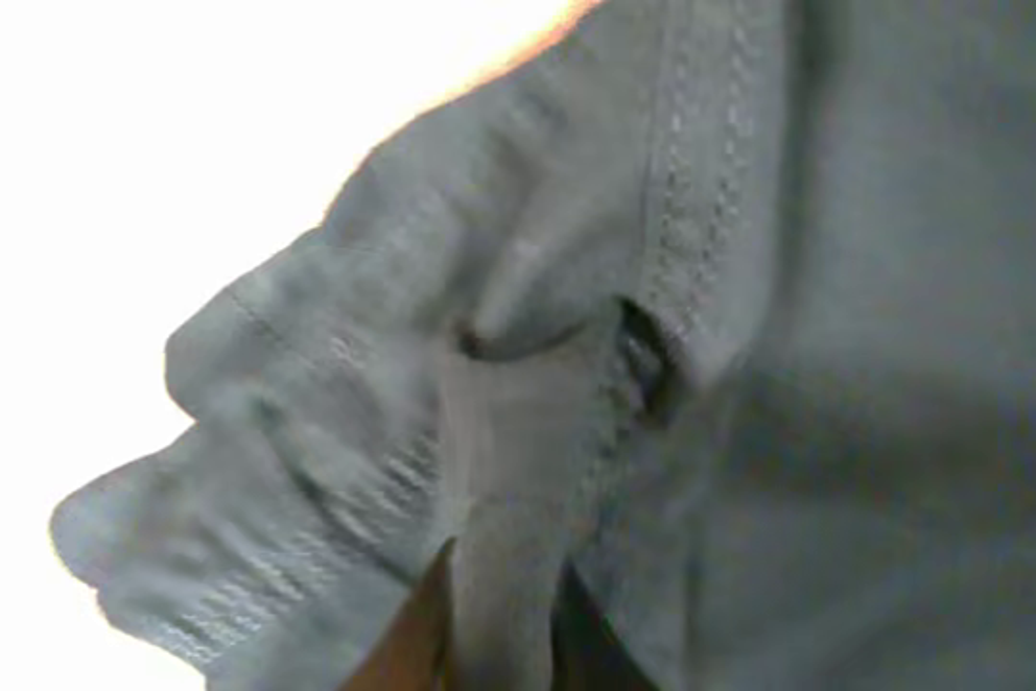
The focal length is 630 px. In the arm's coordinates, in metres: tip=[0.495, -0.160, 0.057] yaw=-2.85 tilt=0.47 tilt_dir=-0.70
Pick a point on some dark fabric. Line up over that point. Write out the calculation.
Dark fabric: at (810, 175)
Spot straight below the gripper: (569, 469)
Gap right in the picture ≈ 0.052 m
Gap up in the picture ≈ 0.069 m
Picture right, in the arm's axes = (cos(yaw), sin(yaw)) = (cos(-2.85), sin(-2.85)) = (-0.958, -0.287)
Picture up, in the arm's axes = (-sin(yaw), cos(yaw)) = (0.287, -0.958)
Move = gap right * picture right + gap up * picture up = 0.052 * (-0.958, -0.287) + 0.069 * (0.287, -0.958) = (-0.030, -0.081) m
Target = tip + move = (0.495, -0.160) + (-0.030, -0.081) = (0.465, -0.241) m
Length of the move = sqrt((-0.030)^2 + (-0.081)^2) = 0.086 m
Lined up before the move (within 0.02 m)? 0.086 >= 0.02, so no
